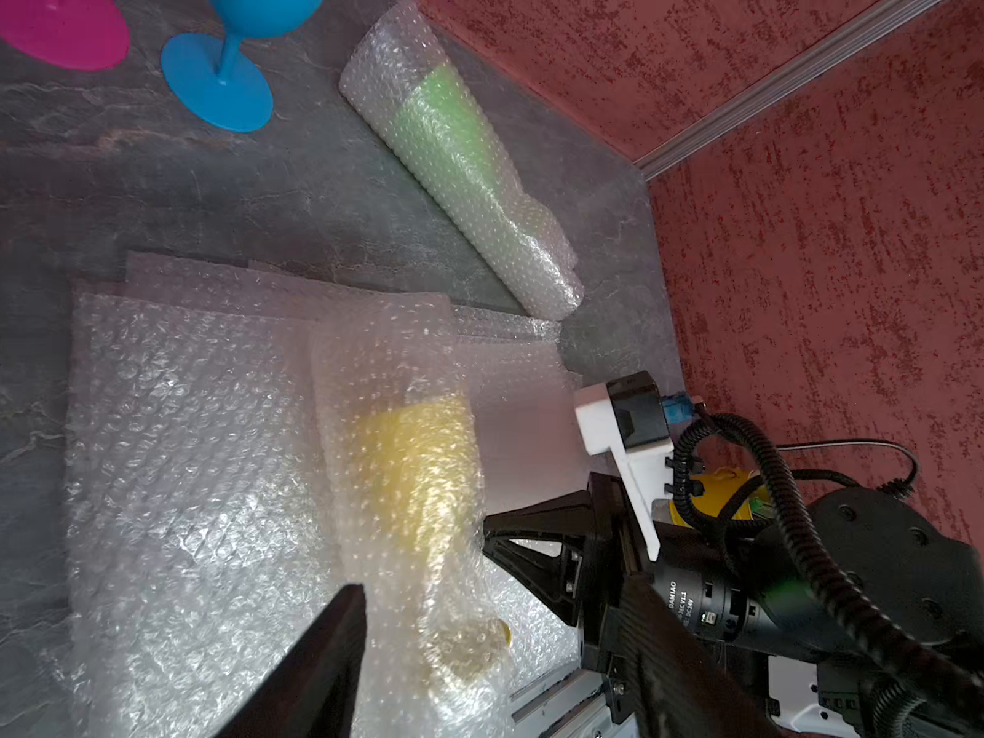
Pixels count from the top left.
how should u move the fingers to reach the bubble wrap sleeve seen at [402, 83] (side, height, depth)
Round it.
left by 0.08 m, then up by 0.13 m, then forward by 0.36 m

Alignment to the blue goblet, two components please: lateral and vertical. Round it.
left by 0.22 m, then up by 0.13 m

Estimate how much forward motion is left before the fingertips draw level with the blue goblet. Round it.
about 0.32 m

